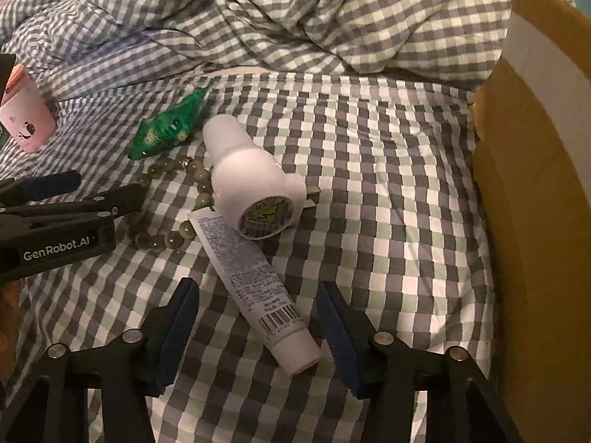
Q: If the arm picks up the white bottle at pixel 259,200 and sets it down on the green foil packet at pixel 160,133, is its sideways motion in the image leftward? Format: JSON
A: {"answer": "yes"}
Q: A person stands across from the camera looking straight at it. To that person, is the pink bottle at pixel 36,129 on the left or right side of the white bottle at pixel 259,200? Format: JSON
A: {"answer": "right"}
Q: If someone wrongly assumed the white bottle at pixel 259,200 and the green foil packet at pixel 160,133 were equally far from the camera, would they underestimate or overestimate how big the white bottle at pixel 259,200 is compared with the green foil packet at pixel 160,133? Format: JSON
A: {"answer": "overestimate"}
Q: Seen from the camera, is the motion right or left when the hand shifts sideways from where the green foil packet at pixel 160,133 is to where the pink bottle at pixel 36,129 is? Format: JSON
A: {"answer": "left"}
